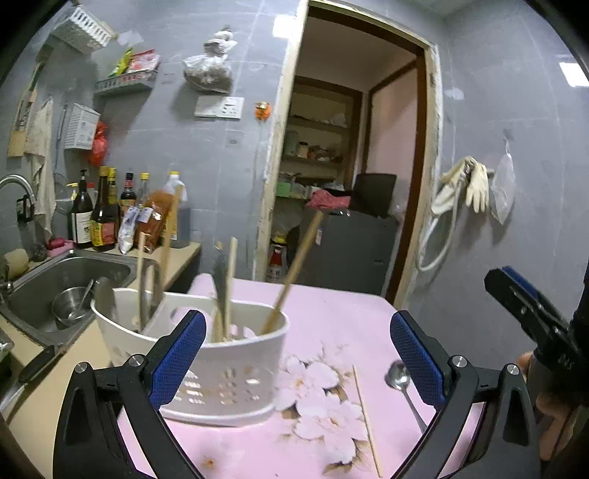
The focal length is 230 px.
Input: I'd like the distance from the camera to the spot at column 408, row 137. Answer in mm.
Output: Looks like 1216 millimeters.
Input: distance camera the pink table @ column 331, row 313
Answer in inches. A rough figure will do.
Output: Estimated at 17 inches.
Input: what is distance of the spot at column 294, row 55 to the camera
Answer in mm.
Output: It's 648 millimeters away.
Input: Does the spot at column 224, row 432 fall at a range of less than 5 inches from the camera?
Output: no
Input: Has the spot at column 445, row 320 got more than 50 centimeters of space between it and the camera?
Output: yes
